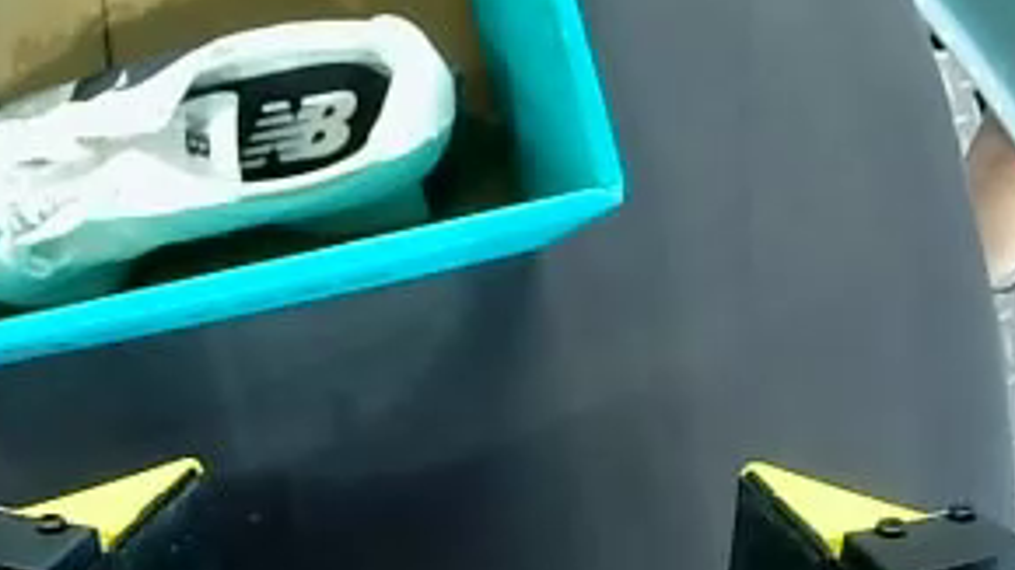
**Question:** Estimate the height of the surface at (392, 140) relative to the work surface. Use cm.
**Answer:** 10.7 cm

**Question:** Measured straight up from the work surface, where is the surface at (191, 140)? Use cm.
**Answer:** 9.7 cm

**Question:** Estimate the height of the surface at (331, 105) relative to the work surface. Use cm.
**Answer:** 6.1 cm

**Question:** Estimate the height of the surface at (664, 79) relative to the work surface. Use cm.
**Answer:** 0.0 cm

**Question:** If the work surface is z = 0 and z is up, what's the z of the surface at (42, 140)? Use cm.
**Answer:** 9.8 cm

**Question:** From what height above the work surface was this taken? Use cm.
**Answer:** 38.5 cm

